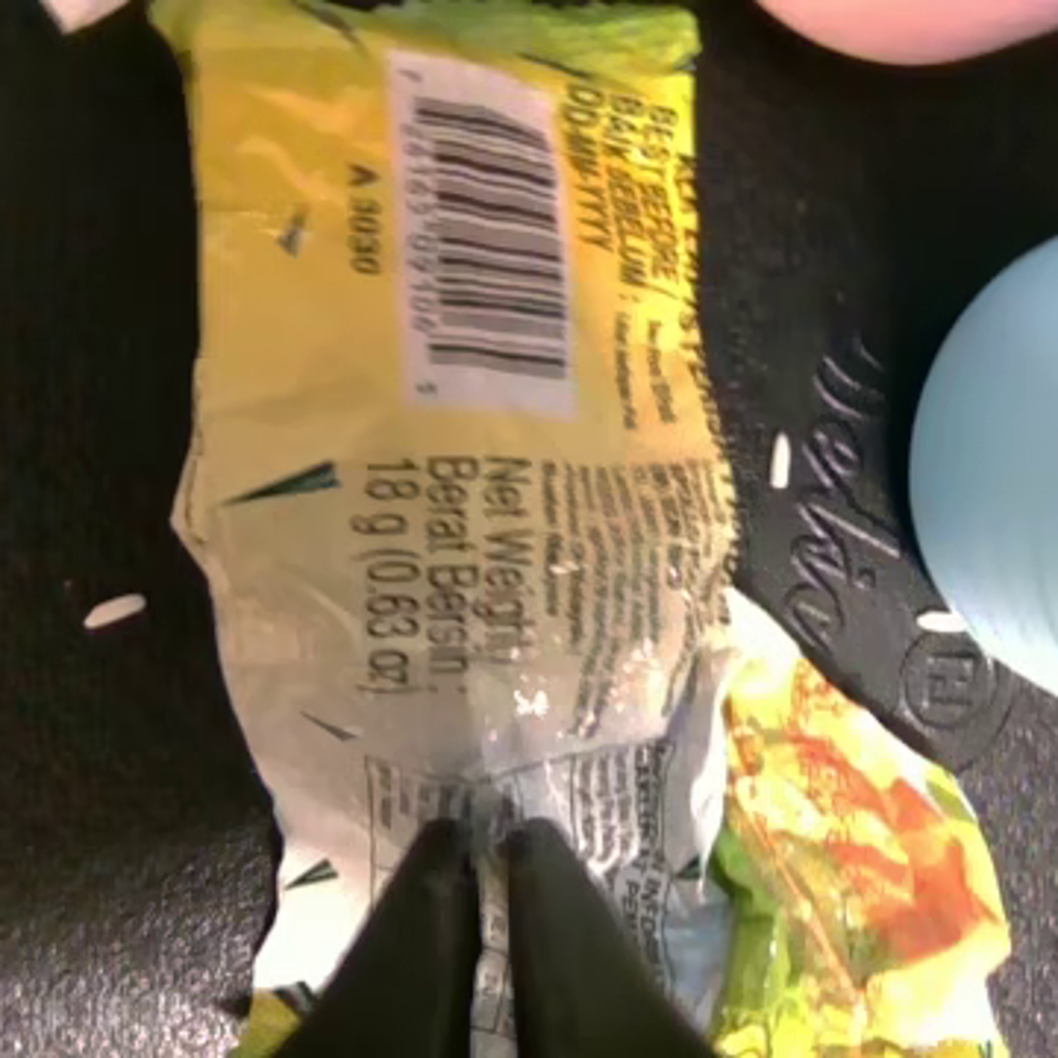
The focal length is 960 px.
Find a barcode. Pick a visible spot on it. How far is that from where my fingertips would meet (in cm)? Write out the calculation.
Where the fingertips would meet: pixel (483, 869), depth ≈ 9.5 cm
Barcode: pixel (474, 142), depth ≈ 8.7 cm
Forward = object depth - fingertip depth = 8.7 - 9.5 = -0.8 cm
Right of the fingertips ≈ -0.1 cm
Down from the fingertips ≈ -6.9 cm
Straight-line distance = sqrt(forward^2 + right^2 + down^2) = sqrt((-0.8)^2 + (-0.1)^2 + (-6.9)^2) = 6.9 cm
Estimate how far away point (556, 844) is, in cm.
8.3
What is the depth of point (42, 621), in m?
0.102
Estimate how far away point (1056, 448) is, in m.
0.088
